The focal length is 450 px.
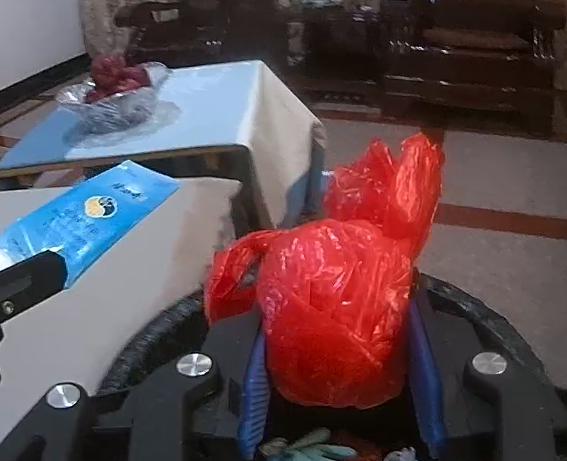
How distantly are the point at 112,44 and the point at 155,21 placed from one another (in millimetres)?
1316

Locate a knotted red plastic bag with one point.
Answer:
(339, 295)

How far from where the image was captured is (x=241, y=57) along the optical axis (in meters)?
2.284

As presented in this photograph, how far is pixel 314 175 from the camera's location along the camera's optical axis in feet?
4.371

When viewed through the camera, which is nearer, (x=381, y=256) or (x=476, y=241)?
(x=381, y=256)

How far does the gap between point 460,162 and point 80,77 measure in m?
3.413

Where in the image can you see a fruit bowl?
(122, 101)

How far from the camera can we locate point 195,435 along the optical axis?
0.232ft

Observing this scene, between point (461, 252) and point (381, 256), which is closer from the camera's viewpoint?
point (381, 256)

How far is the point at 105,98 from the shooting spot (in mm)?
842

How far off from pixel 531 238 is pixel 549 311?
311 mm

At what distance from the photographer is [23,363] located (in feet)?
1.233

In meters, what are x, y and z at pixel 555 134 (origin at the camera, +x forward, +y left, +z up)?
(1.709, -1.228, 0.407)

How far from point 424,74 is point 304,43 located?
881 mm

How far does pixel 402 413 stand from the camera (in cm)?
42.8

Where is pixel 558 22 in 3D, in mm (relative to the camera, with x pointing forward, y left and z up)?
(1413, -1115, 828)

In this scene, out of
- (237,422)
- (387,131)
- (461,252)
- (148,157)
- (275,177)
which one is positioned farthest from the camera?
(387,131)

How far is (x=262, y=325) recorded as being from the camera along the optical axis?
102 millimetres

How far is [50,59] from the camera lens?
11.241ft
